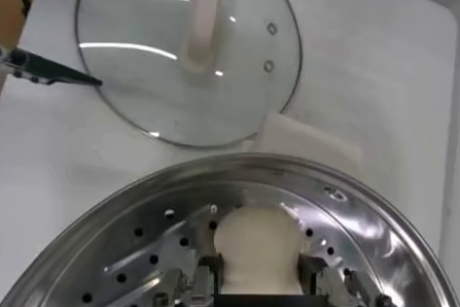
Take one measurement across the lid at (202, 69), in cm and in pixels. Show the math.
Real span ≈ 26.1 cm
Edges: (86, 69), (299, 69)
Apparent span = 299 − 86 = 213 px
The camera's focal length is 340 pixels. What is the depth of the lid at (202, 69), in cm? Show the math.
Depth = focal length × real span / apparent span = 340 × 26.1 / 213 = 41.7 cm
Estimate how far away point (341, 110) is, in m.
0.47
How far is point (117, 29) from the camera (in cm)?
39.2
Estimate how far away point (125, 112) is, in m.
0.38
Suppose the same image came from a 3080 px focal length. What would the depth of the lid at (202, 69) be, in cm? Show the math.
Depth = focal length × real span / apparent span = 3080 × 26.1 / 213 = 377.4 cm
